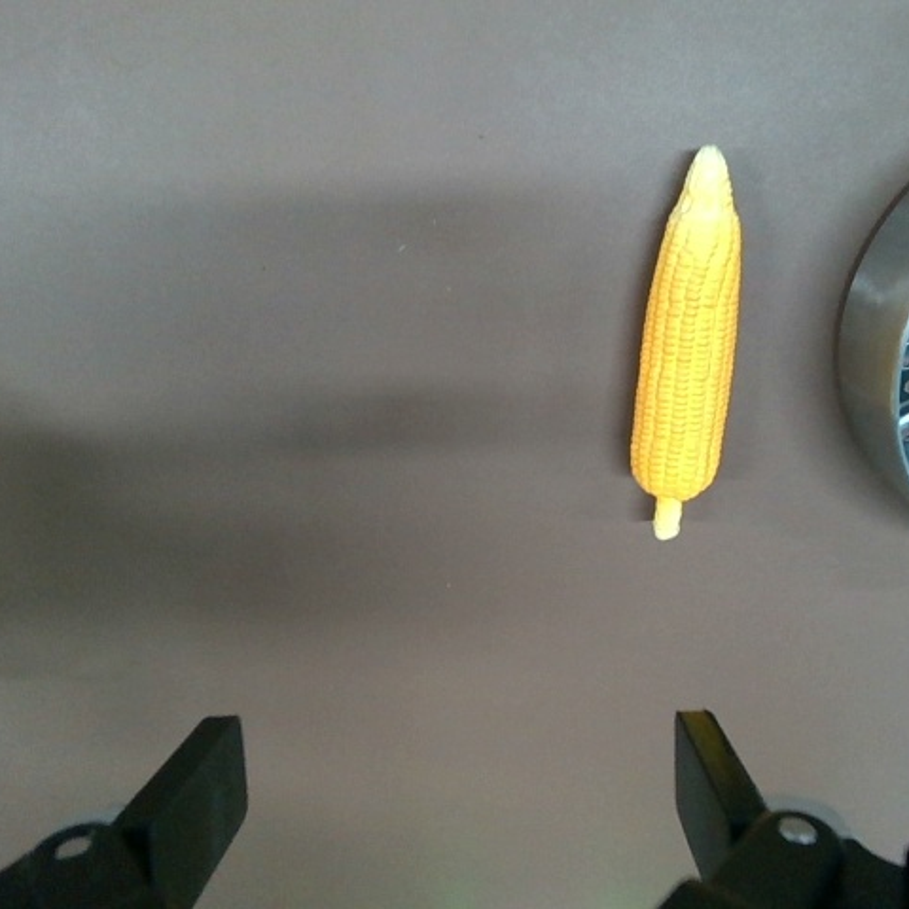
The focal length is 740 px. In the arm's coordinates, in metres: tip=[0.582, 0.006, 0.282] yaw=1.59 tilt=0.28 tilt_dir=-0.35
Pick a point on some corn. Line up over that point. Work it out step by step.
Corn: at (688, 349)
Going straight down, the gripper lands at: (535, 383)
Error right in the picture ~ 0.080 m
Error up in the picture ~ 0.029 m
Picture right, in the arm's axes = (cos(yaw), sin(yaw)) = (cos(1.59), sin(1.59)) = (-0.019, 1.000)
Picture up, in the arm's axes = (-sin(yaw), cos(yaw)) = (-1.000, -0.019)
Move = error right * picture right + error up * picture up = 0.080 * (-0.019, 1.000) + 0.029 * (-1.000, -0.019) = (-0.031, 0.079) m
Target = tip + move = (0.582, 0.006) + (-0.031, 0.079) = (0.551, 0.085) m
Length of the move = sqrt((-0.031)**2 + 0.079**2) = 0.085 m
Already lined up (within 0.02 m)? 0.085 >= 0.02, so no
